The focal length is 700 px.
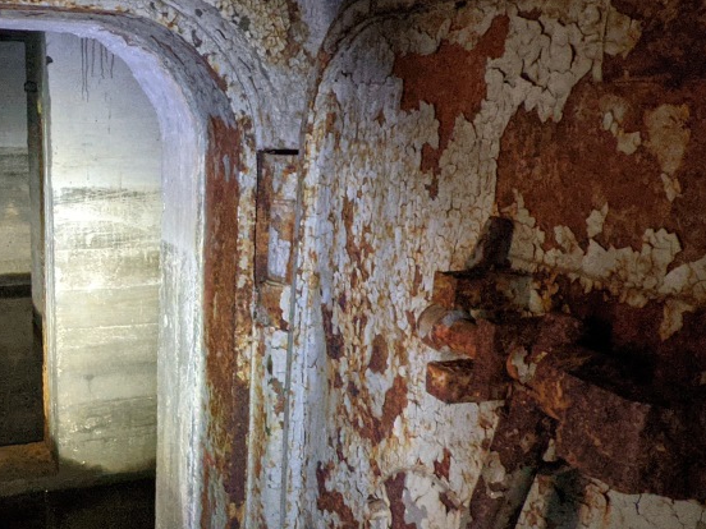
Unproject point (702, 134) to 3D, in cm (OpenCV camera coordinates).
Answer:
(38, -15, 95)

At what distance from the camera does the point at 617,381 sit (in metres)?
0.91

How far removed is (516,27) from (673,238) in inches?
16.0

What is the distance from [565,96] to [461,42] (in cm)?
24

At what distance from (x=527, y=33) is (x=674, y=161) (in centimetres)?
31

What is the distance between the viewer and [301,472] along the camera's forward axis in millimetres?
1777

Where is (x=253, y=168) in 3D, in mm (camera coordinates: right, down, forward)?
(-243, -228, 1667)

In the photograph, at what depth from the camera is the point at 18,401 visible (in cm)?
608

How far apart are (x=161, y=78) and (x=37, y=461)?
114 inches

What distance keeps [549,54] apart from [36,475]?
3627 mm

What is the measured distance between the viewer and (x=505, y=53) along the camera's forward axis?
119cm

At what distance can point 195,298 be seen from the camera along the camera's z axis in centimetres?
201

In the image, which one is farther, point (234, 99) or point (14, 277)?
point (14, 277)

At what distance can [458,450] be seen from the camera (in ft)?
4.26

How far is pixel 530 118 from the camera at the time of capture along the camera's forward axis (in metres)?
1.16

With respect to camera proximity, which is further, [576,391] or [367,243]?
[367,243]

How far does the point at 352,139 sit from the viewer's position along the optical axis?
1553 millimetres

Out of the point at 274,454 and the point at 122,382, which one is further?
the point at 122,382

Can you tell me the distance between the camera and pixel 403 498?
144 cm

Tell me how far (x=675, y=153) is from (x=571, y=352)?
267mm

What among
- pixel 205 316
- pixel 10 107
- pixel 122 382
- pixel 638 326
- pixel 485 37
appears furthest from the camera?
pixel 10 107

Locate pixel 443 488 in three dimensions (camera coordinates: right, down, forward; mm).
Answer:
(150, 410, 1337)

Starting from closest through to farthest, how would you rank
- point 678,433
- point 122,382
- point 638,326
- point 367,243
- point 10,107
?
1. point 678,433
2. point 638,326
3. point 367,243
4. point 122,382
5. point 10,107
